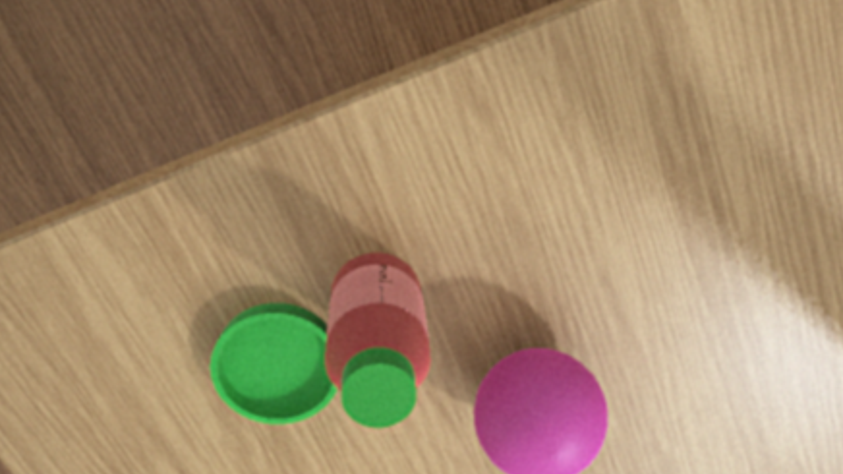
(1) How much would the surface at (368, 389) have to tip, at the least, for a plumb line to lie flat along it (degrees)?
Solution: 90°.
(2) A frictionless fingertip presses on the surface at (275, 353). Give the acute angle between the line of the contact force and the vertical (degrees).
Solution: 0°.
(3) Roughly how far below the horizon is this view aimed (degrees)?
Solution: 68°.
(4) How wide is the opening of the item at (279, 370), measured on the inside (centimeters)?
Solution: 5.8 cm.
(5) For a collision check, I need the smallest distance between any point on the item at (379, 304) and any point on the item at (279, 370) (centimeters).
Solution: 0.6 cm.
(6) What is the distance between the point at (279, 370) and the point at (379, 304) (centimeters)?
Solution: 9.7 cm.
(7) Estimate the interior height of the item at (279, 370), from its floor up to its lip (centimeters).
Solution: 1.0 cm.
